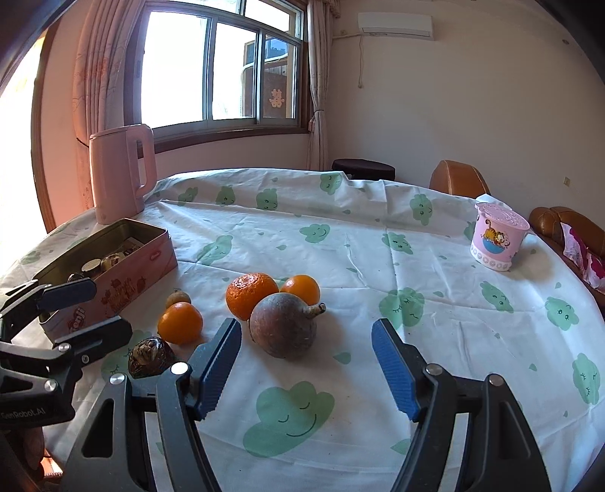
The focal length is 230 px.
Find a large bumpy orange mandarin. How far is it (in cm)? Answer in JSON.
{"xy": [250, 294], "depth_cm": 18.0}
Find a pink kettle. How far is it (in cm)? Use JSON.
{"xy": [120, 176], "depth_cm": 36.2}
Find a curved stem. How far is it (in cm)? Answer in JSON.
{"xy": [316, 310], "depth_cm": 14.7}
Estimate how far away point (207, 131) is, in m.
1.278
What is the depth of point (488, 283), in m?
0.247
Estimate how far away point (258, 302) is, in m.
0.178
